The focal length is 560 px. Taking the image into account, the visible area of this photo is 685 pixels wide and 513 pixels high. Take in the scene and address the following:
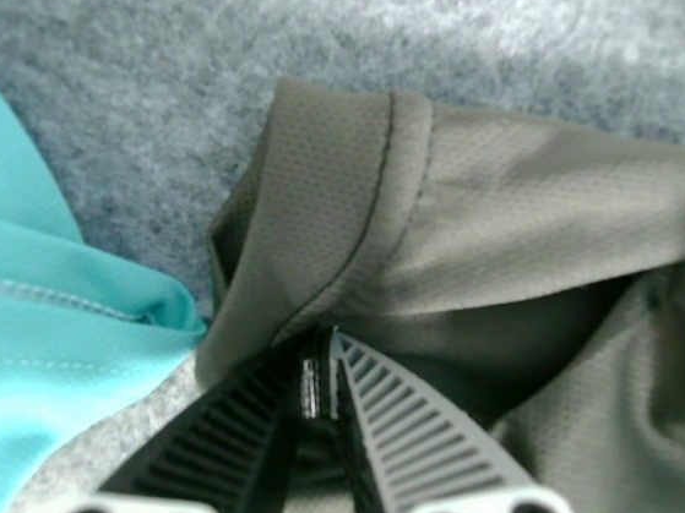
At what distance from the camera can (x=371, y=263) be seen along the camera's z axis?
0.430ft

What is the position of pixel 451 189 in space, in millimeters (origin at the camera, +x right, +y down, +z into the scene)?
(25, -15, 128)

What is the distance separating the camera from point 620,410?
14.5cm

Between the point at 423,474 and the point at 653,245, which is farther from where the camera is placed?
the point at 653,245

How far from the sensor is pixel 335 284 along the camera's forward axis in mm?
130

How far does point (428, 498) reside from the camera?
8.0cm

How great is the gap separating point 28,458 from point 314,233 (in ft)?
0.264

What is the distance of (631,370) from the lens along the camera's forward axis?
0.469 ft

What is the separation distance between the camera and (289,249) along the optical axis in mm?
129

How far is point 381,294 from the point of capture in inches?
5.35

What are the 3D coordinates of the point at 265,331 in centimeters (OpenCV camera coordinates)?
(-1.9, 1.8, 13.4)

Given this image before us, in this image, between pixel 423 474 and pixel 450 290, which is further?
pixel 450 290

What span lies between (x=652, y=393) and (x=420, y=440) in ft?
0.272

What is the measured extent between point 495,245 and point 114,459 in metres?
0.107

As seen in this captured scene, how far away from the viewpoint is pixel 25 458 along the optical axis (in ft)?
0.402

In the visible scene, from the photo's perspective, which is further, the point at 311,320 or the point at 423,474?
the point at 311,320

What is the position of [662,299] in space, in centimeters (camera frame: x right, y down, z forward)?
(8.0, 1.1, 14.2)

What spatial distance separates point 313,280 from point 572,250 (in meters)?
0.061

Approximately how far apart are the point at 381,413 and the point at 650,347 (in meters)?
0.080

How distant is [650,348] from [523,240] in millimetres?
45

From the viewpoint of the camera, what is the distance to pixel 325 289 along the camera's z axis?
13.1cm
